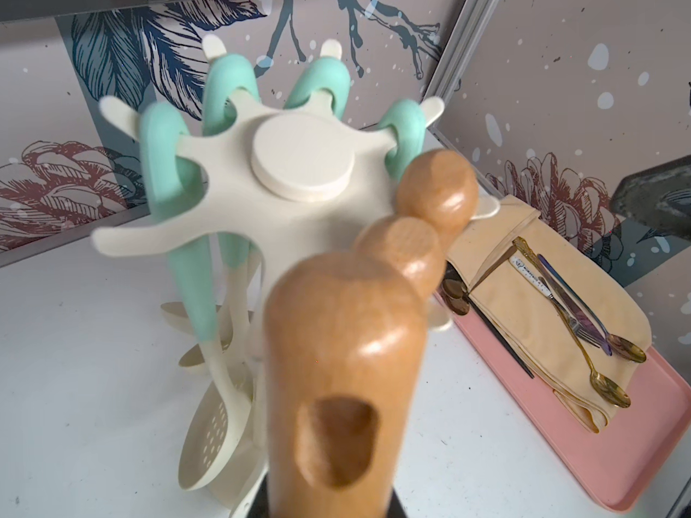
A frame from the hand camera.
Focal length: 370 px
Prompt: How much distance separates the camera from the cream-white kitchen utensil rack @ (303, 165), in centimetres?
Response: 9.7 centimetres

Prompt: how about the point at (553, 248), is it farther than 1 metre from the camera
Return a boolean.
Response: False

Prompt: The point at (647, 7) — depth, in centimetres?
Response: 54.7 centimetres

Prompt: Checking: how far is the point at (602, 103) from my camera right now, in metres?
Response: 0.625 metres

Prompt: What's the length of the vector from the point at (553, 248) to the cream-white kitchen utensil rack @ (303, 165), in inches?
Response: 27.6 inches

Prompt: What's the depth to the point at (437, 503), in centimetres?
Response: 43.2 centimetres

